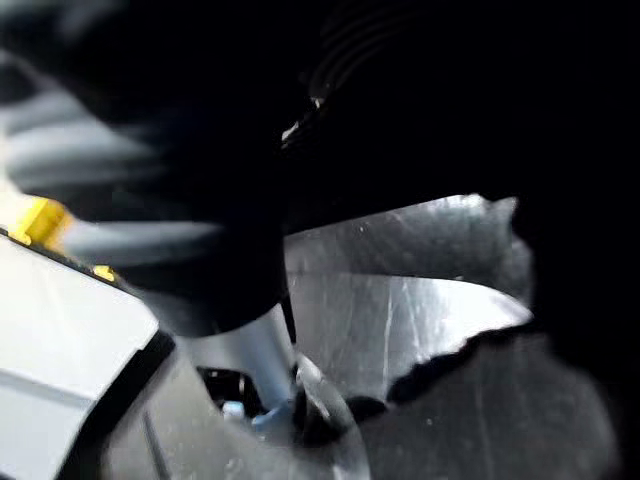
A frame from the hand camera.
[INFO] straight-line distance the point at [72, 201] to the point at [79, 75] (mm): 30
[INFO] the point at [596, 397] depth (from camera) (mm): 101
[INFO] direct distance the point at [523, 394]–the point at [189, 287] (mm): 125
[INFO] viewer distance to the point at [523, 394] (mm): 112
